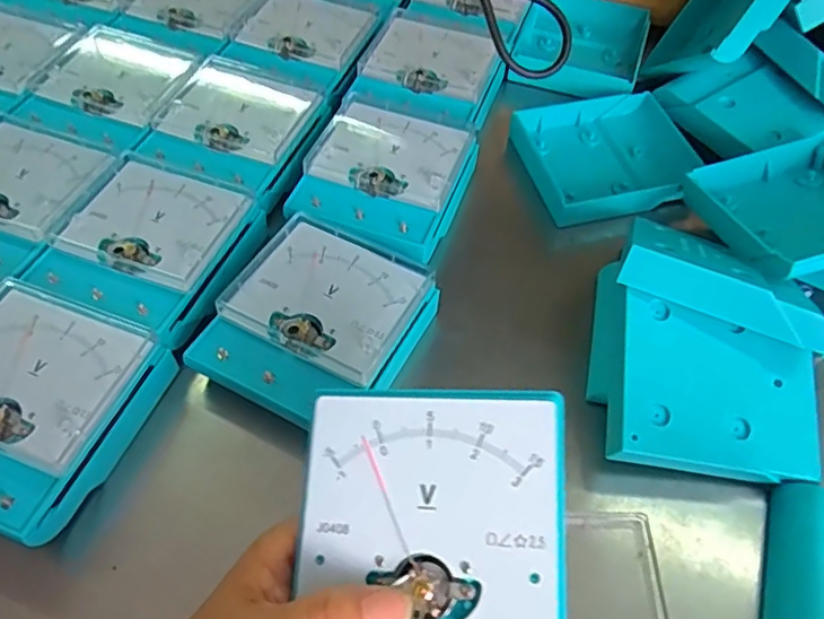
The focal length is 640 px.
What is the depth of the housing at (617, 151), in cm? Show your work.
Edge pixels: (526, 171), (688, 140)
True size ≈ 12.4 cm
Apparent size = √((688 - 526)² + (171 - 140)²) = 165 px
Depth = focal length × true size / apparent size = 640 × 12.4 / 165 = 48.1 cm
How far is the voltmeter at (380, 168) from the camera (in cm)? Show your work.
Edge pixels: (309, 149), (460, 204)
True size ≈ 11.2 cm
Apparent size = √((460 - 309)² + (204 - 149)²) = 161 px
Depth = focal length × true size / apparent size = 640 × 11.2 / 161 = 44.5 cm
